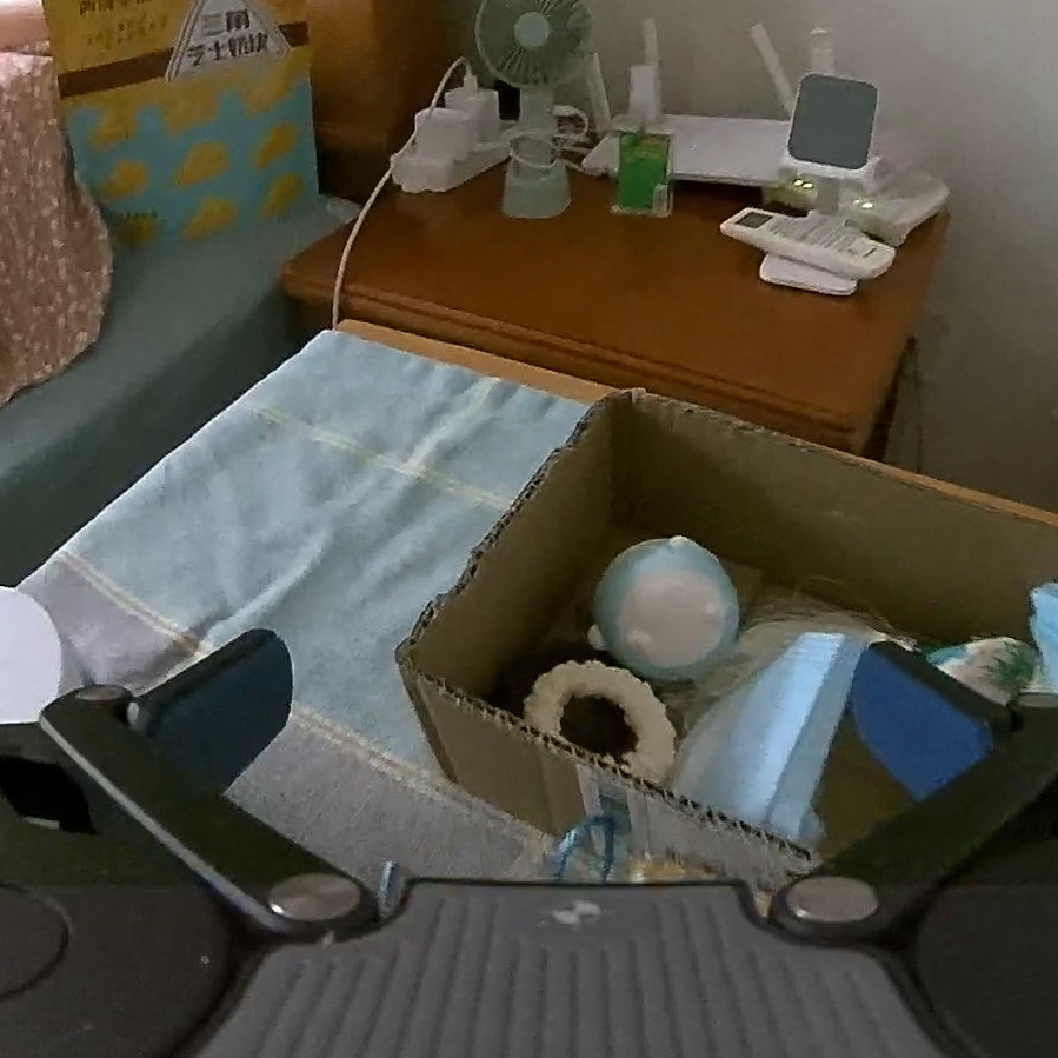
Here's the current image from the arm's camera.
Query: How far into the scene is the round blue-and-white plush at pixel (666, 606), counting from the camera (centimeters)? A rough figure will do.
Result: about 26 cm
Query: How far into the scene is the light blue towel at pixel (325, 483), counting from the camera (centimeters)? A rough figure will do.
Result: about 39 cm
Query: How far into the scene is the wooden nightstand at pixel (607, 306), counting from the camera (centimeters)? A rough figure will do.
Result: about 62 cm
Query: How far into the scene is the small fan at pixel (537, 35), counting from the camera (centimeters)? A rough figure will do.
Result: about 67 cm
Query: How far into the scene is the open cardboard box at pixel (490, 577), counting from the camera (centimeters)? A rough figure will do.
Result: about 26 cm
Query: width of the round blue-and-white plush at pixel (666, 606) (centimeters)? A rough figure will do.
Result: about 5 cm
